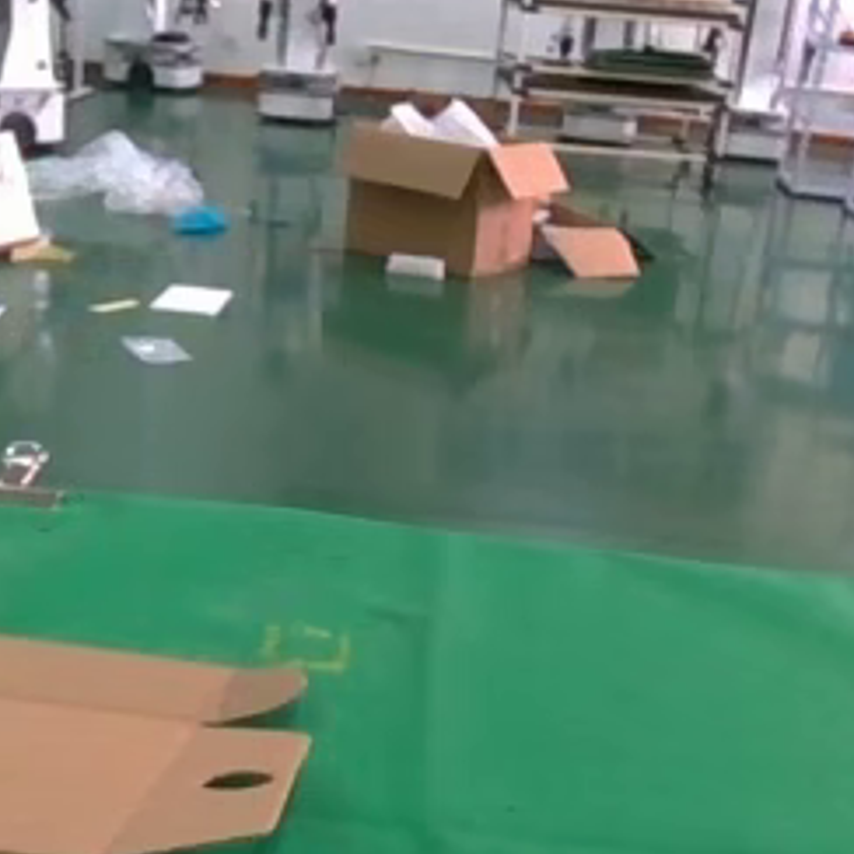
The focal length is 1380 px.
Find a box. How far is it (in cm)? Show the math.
Position in the image: (446, 201)
Edge pixels: (348, 194), (532, 214)
Span in pixels = sqrt((532 - 348)^2 + (214 - 194)^2) = 185 px
True span: about 55.0 cm
Distance from the camera = focal length * true span / span in pixels = 1380 * 55.0 / 185 = 410.3 cm
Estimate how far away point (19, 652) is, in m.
0.592
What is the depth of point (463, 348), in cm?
359.0
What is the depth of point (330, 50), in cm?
553.7
